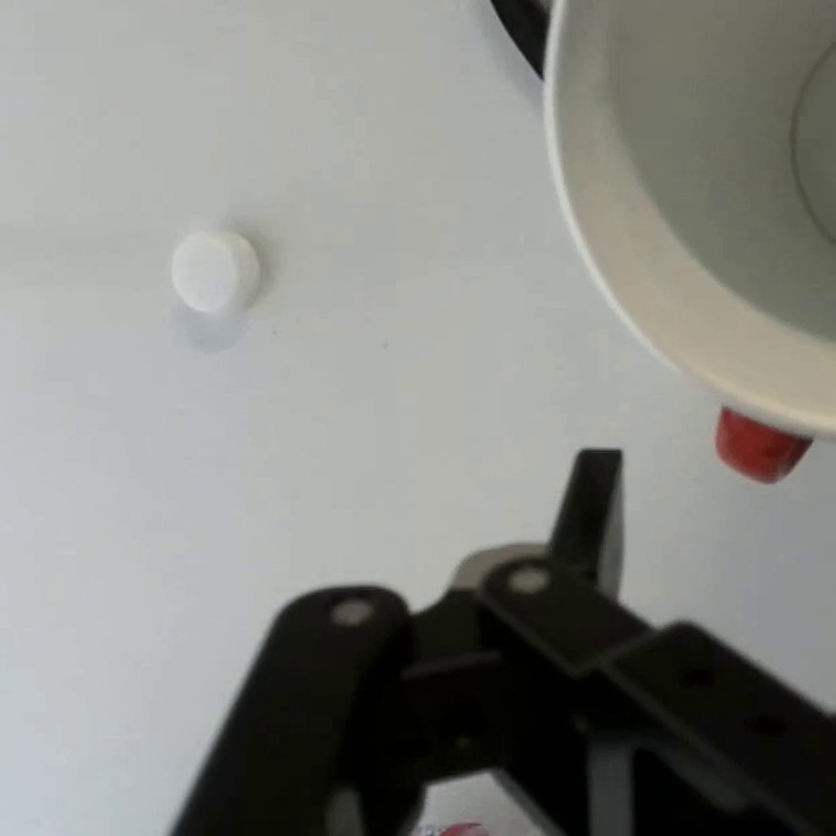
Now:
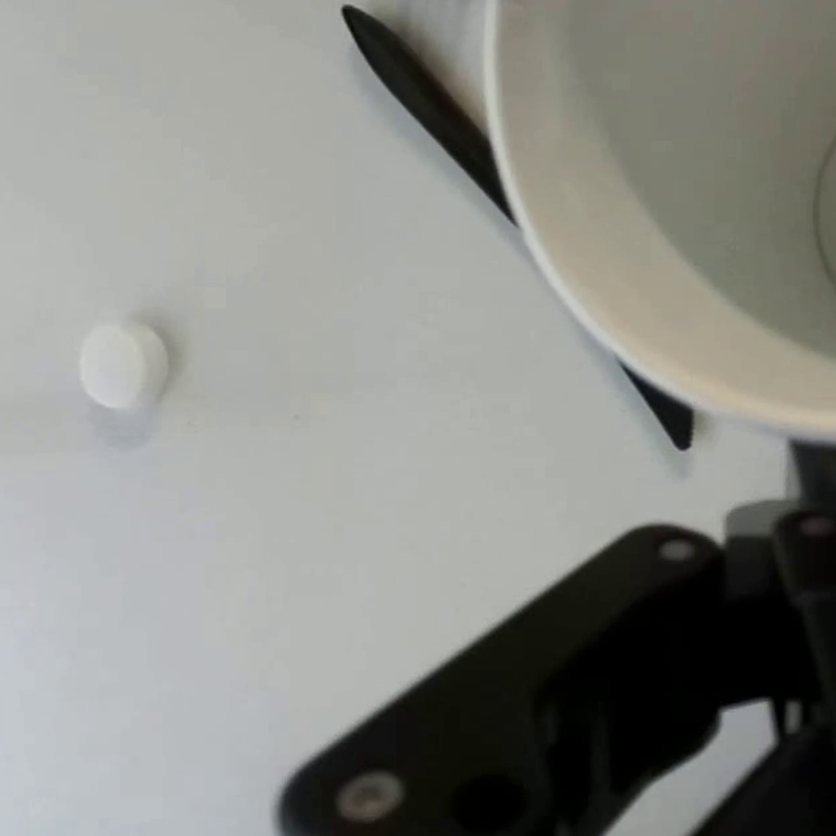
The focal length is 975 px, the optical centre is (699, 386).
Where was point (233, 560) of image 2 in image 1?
[308, 469]
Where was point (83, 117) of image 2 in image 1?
[188, 16]
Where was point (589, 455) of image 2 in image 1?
[669, 418]
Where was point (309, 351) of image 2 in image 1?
[402, 282]
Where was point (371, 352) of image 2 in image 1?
[465, 292]
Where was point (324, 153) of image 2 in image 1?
[437, 90]
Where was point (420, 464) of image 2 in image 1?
[503, 405]
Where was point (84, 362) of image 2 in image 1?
[175, 262]
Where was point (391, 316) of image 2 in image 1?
[489, 261]
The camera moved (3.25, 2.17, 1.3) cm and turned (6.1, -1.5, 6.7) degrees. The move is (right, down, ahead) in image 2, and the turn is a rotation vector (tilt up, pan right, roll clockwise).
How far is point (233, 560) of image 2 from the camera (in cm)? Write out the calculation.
In image 1: (308, 469)
Lens distortion: small
With the camera's turn undone = (308, 469) rotated by (-6.1, 1.5, -6.7) degrees = (349, 618)
Disparity in x = 349 − 233 = 116 px
Pixels from centre = 349 − 699 = -350 px
Depth = (focal length × move right − pixels from centre × move ahead) / disparity = (975 × 3.25 − (-350) × 1.3) / 116 = (3168.75 − (-455)) / 116 = 3623.75 / 116 = 31.2 cm
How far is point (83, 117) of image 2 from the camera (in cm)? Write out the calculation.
In image 1: (188, 16)
Lens distortion: small
With the camera's turn undone = (188, 16) rotated by (-6.1, 1.5, -6.7) degrees = (203, 191)
Disparity in x = 203 − 83 = 120 px
Pixels from centre = 203 − 699 = -496 px
Depth = (focal length × move right − pixels from centre × move ahead) / disparity = (975 × 3.25 − (-496) × 1.3) / 120 = (3168.75 − (-644.8)) / 120 = 3813.55 / 120 = 31.8 cm
